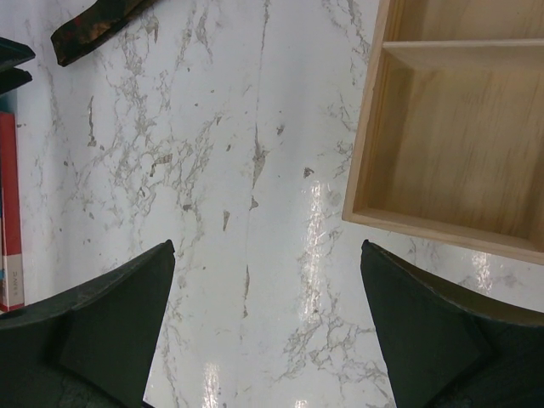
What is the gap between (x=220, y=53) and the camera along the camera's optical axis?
0.318m

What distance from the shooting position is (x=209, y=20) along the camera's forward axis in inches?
12.67

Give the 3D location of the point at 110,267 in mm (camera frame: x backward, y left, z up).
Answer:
(-417, 201, -79)

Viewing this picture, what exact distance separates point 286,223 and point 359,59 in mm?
147

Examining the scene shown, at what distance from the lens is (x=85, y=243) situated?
0.438 meters

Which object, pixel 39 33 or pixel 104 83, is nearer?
pixel 104 83

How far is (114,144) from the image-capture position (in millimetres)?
398

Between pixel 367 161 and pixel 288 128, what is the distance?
8.6 centimetres

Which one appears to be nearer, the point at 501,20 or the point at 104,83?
the point at 501,20

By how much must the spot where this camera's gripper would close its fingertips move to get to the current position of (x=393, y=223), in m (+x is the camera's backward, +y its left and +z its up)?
(-0.061, -0.080, 0.009)

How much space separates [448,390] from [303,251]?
0.215 metres

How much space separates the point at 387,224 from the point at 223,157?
0.574 ft

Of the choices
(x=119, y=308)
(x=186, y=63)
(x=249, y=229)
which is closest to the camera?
(x=119, y=308)

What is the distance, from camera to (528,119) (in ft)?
0.691

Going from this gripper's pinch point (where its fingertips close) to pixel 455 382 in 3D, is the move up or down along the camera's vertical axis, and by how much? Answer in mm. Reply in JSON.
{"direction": "down", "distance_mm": 20}

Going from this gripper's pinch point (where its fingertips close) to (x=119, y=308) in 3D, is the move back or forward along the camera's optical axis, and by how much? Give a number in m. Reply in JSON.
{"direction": "back", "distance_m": 0.053}

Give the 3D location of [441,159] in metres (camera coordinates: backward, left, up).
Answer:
(-0.235, -0.122, 0.032)

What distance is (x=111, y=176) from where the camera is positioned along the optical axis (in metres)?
0.404

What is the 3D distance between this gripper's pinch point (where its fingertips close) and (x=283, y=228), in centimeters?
15.1

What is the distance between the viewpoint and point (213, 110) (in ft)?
1.071

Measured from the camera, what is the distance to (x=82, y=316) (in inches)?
3.06

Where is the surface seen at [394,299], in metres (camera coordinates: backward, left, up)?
(-0.110, -0.041, -0.032)

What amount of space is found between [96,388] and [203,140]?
0.905 feet

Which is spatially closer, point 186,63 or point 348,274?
point 348,274

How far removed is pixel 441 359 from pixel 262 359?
10.61 inches

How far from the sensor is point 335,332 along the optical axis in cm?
28.4

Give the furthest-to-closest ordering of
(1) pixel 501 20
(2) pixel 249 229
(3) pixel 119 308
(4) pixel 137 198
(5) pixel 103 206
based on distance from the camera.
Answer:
(5) pixel 103 206, (4) pixel 137 198, (2) pixel 249 229, (1) pixel 501 20, (3) pixel 119 308
